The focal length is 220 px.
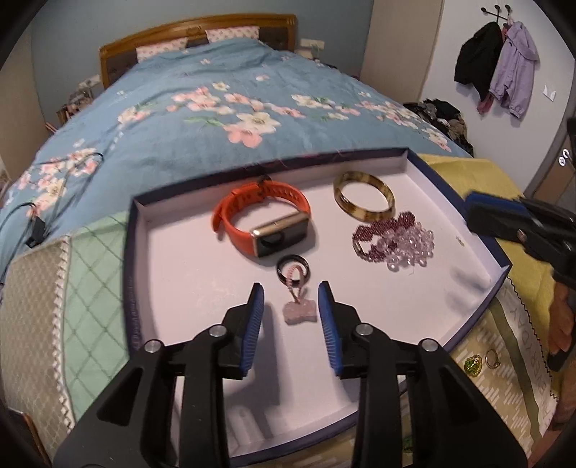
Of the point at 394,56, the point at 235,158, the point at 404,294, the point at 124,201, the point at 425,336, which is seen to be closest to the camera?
the point at 425,336

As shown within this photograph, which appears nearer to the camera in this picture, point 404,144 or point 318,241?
point 318,241

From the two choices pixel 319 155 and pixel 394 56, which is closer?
pixel 319 155

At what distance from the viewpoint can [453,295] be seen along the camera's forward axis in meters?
0.145

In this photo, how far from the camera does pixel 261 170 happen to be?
0.180 m

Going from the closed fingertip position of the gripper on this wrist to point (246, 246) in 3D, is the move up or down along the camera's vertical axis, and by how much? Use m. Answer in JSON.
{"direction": "up", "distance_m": 0.025}

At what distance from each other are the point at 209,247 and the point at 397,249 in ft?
0.487

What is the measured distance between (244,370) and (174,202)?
5.63 inches

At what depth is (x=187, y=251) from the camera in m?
0.151

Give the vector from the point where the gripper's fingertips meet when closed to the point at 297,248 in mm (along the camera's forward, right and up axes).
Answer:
(32, 5, 23)

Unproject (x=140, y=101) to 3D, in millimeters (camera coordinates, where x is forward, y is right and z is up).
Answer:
(499, -481, 419)

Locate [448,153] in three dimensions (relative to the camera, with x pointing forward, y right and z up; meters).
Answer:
(0.520, 0.481, 0.241)

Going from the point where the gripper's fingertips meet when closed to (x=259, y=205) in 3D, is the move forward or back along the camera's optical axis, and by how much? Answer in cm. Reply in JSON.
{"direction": "forward", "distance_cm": 5.4}

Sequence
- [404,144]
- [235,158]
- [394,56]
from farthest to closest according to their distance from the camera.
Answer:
[394,56] → [404,144] → [235,158]

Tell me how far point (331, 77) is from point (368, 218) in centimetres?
106.3

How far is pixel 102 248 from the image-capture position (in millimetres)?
142

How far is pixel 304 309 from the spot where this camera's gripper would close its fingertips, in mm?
16

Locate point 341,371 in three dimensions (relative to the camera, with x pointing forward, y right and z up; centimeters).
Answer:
(6.4, 1.8, -4.8)

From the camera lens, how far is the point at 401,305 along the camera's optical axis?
0.456ft

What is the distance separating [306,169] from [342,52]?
97.29 inches

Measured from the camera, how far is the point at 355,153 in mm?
209

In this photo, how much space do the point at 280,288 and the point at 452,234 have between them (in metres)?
0.187

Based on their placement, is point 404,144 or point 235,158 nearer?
point 235,158

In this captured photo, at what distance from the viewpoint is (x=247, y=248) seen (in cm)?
14.7

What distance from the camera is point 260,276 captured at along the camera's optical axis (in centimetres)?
14.6

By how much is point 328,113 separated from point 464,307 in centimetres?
58.3

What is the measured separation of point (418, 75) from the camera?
4.327 ft
